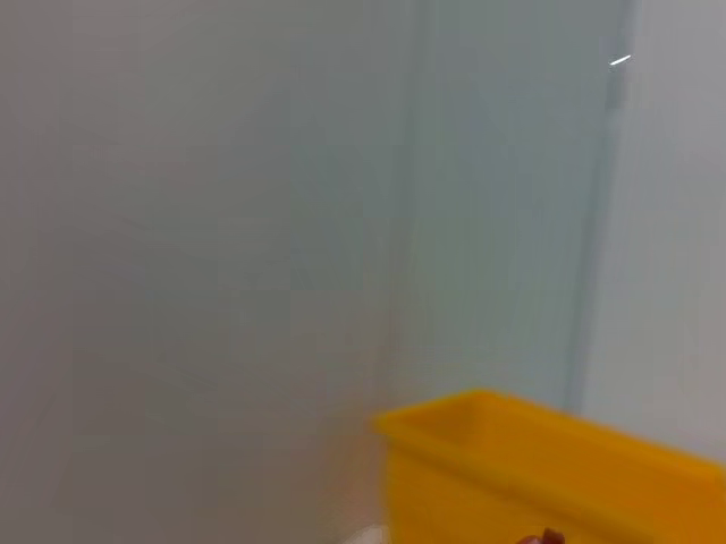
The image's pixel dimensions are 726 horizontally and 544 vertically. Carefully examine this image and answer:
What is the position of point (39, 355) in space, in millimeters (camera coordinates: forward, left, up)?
(325, 147, -37)

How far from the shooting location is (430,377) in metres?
0.58

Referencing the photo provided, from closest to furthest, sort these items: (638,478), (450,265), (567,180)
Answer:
(638,478) < (450,265) < (567,180)

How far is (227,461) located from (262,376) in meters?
0.06

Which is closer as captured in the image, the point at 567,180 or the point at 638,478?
the point at 638,478

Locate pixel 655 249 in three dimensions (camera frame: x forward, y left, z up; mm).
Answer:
(817, -351, 30)

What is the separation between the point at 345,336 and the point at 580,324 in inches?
17.64

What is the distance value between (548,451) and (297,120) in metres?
0.31

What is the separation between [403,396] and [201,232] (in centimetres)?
24.4

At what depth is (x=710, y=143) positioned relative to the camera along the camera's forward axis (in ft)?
2.55

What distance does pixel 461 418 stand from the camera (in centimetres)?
52.6

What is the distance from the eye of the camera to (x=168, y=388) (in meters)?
0.38

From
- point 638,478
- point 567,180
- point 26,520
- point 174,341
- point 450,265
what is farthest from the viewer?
point 567,180

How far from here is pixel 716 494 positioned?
45.2cm

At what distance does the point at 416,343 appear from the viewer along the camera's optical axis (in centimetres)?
55.8

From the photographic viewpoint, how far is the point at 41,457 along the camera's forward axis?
0.33 meters

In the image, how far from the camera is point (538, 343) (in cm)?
74.8

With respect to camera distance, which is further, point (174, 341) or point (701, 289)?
point (701, 289)

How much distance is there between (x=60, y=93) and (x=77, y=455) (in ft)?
0.57

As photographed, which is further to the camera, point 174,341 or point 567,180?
point 567,180

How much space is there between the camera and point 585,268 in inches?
32.41

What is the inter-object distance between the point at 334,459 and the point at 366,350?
8.1 centimetres

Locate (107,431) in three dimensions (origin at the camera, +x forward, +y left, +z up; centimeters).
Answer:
(35.7, 12.7, -8.0)
